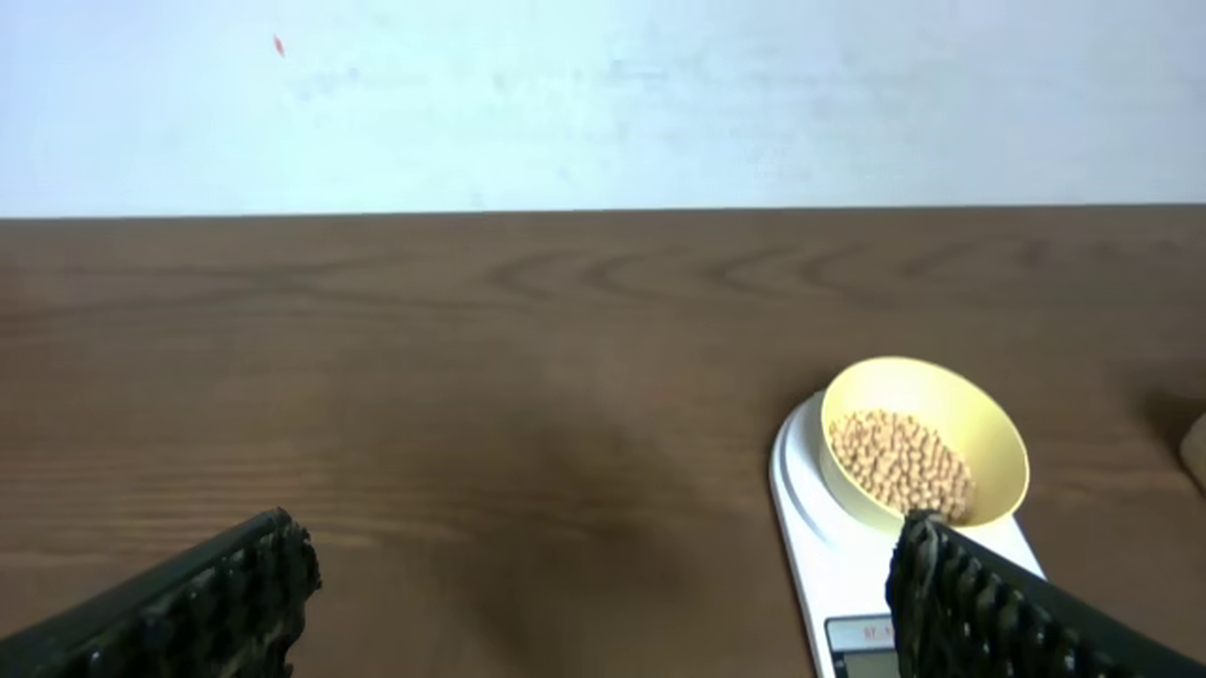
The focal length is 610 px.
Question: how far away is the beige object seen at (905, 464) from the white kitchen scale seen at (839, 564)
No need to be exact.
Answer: About 76 mm, straight-line.

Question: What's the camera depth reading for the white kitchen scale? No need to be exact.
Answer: Its depth is about 366 mm.

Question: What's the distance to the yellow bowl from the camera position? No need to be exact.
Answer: The camera is 392 mm from the yellow bowl.

